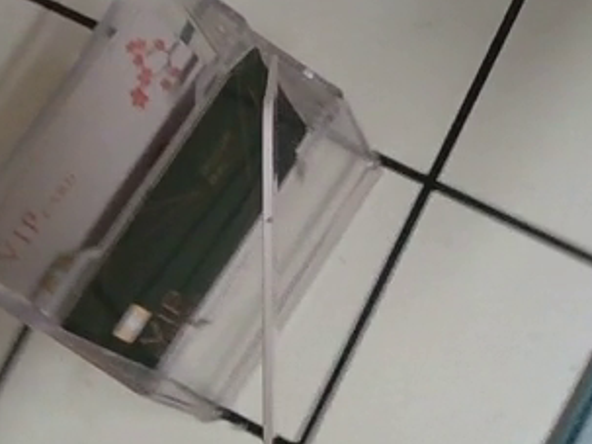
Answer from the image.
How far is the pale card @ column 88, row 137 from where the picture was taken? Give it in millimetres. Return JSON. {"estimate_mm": 216}
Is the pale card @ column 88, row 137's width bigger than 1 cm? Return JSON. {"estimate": true}
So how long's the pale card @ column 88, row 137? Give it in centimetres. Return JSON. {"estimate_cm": 9}
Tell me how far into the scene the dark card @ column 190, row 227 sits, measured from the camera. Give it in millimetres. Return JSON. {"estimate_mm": 231}
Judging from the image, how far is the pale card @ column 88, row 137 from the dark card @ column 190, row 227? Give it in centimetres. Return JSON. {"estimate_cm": 4}
